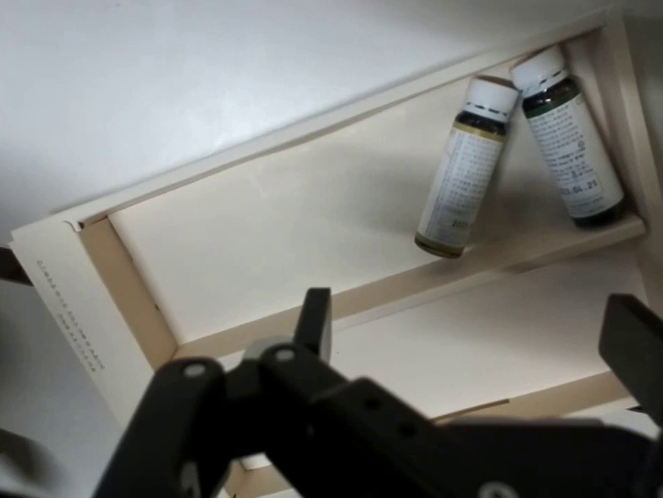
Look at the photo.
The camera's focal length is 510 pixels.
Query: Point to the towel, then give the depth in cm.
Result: not in frame
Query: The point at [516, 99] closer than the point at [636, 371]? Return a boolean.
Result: false
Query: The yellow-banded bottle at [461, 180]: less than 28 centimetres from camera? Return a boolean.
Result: true
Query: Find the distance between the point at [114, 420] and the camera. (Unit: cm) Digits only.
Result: 31.2
